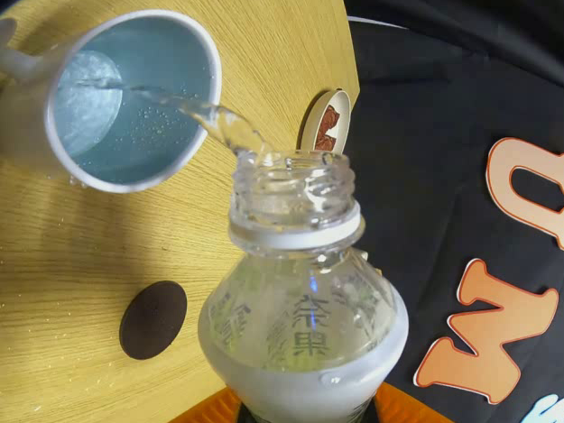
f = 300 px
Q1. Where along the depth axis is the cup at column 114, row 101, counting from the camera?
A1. 14.2 centimetres

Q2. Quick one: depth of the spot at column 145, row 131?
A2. 12.9 centimetres

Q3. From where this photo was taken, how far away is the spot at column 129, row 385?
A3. 24.8 centimetres

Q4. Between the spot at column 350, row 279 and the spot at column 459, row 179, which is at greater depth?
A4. the spot at column 459, row 179

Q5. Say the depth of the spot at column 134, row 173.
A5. 10.8 centimetres

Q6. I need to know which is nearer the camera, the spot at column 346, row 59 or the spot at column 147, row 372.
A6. the spot at column 147, row 372

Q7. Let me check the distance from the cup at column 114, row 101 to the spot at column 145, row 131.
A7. 4.6 centimetres

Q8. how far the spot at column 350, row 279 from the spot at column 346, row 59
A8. 62.3 centimetres

